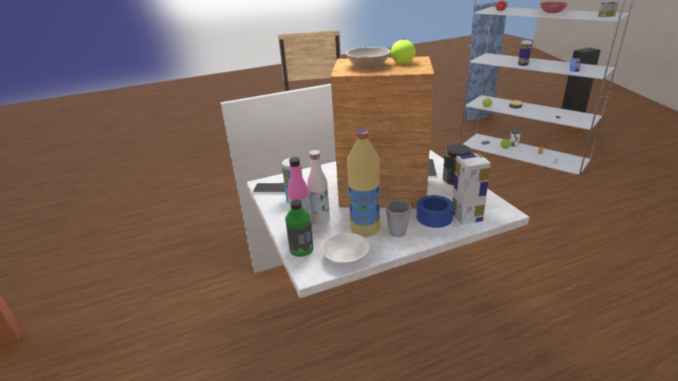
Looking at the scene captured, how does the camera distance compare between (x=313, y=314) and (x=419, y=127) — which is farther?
(x=313, y=314)

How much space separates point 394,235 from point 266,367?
79.9cm

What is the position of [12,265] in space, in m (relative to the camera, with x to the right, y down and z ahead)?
(-1.710, 0.394, 2.276)

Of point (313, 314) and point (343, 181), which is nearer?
point (343, 181)

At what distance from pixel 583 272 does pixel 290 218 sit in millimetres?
1551

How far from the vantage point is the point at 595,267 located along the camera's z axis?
2.03 metres

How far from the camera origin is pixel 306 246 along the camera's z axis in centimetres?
118.9

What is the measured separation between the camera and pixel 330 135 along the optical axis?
1939 mm

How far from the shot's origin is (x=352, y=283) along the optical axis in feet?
6.64

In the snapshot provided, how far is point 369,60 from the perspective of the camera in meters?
1.20

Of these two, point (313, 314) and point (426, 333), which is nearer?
point (426, 333)

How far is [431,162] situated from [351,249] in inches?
23.22

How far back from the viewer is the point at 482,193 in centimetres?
124.8

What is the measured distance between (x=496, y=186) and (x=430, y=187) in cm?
139.9

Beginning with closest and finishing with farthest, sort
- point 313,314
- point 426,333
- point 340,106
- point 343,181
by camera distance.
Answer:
1. point 340,106
2. point 343,181
3. point 426,333
4. point 313,314

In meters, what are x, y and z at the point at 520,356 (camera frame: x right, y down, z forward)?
(0.683, 0.624, 1.631)

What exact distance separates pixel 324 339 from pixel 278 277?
451 millimetres

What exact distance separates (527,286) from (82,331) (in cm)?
194.4

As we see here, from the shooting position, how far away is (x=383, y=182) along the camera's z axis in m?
1.35

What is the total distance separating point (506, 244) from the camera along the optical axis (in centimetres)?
221.2

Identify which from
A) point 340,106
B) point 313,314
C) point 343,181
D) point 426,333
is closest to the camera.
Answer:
point 340,106

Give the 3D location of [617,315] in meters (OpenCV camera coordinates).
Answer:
(1.137, 0.512, 1.776)

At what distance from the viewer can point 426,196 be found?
134.7 cm
